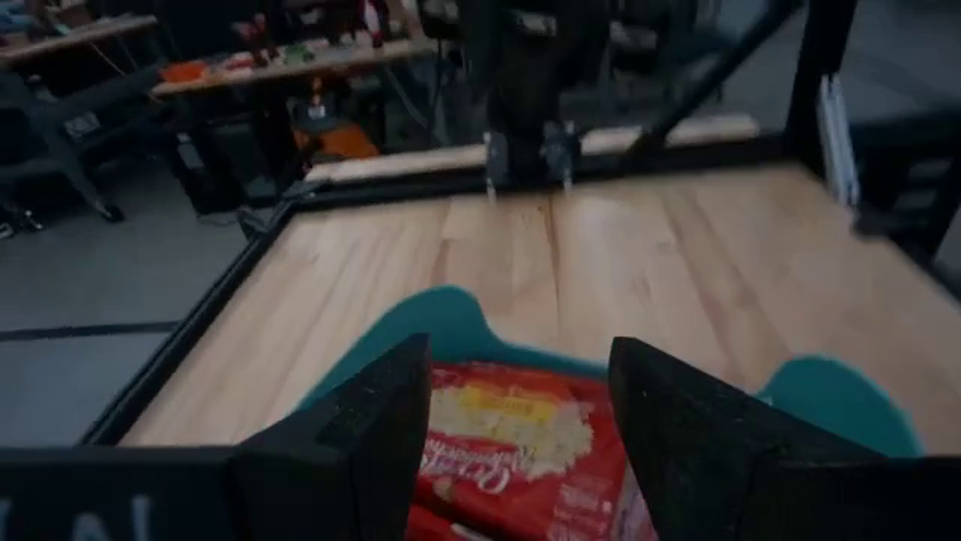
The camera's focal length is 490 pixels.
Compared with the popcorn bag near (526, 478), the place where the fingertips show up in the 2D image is higher.
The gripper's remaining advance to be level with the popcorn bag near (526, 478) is 8 cm.
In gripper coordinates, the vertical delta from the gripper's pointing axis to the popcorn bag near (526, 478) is 11 cm down.
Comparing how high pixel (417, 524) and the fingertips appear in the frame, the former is lower.
